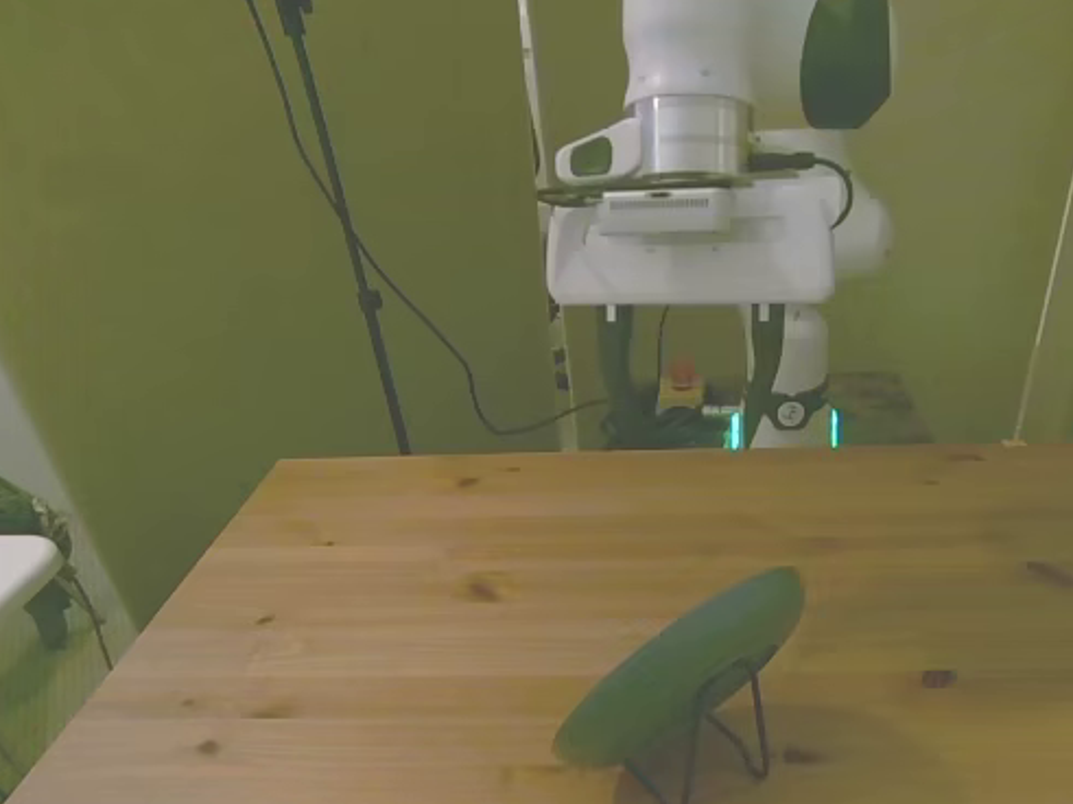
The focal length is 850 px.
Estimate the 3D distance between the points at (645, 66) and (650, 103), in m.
0.024
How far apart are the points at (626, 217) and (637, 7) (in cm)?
12.3
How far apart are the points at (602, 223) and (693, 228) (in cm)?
6.5
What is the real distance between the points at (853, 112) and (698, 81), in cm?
13.7
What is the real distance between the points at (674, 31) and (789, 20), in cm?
10.4
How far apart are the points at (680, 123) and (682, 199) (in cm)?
4.5
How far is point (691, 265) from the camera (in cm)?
56.5
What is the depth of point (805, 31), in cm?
57.0
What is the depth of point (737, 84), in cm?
53.3
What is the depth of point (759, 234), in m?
0.549
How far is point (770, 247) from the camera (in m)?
0.549
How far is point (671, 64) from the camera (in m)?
0.522
